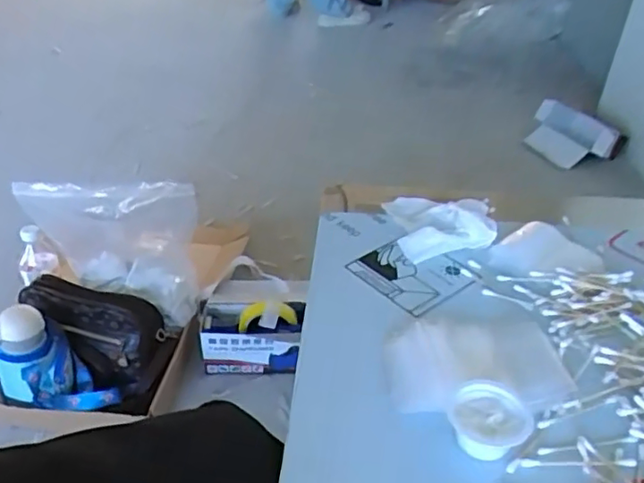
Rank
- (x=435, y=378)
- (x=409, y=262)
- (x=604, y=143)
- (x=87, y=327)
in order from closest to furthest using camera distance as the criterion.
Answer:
1. (x=435, y=378)
2. (x=409, y=262)
3. (x=87, y=327)
4. (x=604, y=143)

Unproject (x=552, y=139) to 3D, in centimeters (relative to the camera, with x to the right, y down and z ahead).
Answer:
(63.5, -28.3, 168.1)

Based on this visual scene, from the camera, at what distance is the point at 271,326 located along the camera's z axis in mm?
980

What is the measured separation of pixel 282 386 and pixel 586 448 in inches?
27.41

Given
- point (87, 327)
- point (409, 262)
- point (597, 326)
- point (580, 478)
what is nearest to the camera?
point (580, 478)

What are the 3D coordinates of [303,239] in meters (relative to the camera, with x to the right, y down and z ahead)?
(-0.043, -0.005, 1.355)

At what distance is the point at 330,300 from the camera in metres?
0.527

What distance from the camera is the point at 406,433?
0.413 metres

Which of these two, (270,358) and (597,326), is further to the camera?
(270,358)

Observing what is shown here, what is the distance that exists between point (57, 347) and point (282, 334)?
36.1cm

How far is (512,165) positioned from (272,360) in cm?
105.3

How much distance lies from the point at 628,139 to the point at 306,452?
154.2cm

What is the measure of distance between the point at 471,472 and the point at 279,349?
2.128ft

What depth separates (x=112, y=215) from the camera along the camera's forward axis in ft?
3.054

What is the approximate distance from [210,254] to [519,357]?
3.081 feet

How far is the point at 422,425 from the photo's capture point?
0.419 metres

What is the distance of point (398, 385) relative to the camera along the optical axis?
17.41 inches

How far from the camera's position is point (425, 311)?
519mm

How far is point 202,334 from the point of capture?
100.5 cm

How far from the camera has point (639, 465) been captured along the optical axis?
1.313 feet

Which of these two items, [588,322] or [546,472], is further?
[588,322]

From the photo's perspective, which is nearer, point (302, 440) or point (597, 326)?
point (302, 440)

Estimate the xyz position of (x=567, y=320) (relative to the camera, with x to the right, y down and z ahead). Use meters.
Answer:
(0.203, 0.066, 0.503)
